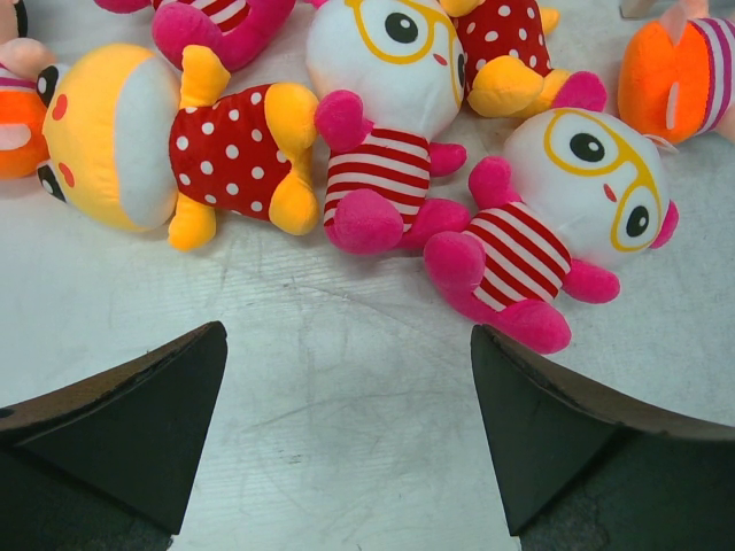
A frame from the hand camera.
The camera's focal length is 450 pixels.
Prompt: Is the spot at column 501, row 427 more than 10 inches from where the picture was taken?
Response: No

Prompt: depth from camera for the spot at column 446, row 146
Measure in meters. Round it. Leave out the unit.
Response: 0.33

